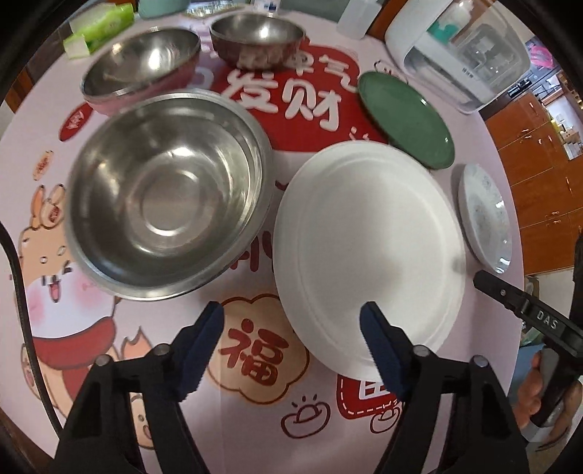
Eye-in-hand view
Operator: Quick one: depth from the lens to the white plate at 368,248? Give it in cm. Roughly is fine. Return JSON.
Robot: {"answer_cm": 20}
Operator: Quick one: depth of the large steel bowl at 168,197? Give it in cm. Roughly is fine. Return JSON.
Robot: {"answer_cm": 16}
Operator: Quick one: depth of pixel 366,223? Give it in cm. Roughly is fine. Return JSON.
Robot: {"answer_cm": 20}
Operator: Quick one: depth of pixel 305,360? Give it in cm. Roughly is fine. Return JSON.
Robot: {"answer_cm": 16}
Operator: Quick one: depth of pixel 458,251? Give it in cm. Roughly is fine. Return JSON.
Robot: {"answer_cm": 21}
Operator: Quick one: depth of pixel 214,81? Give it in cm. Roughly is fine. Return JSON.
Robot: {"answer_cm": 19}
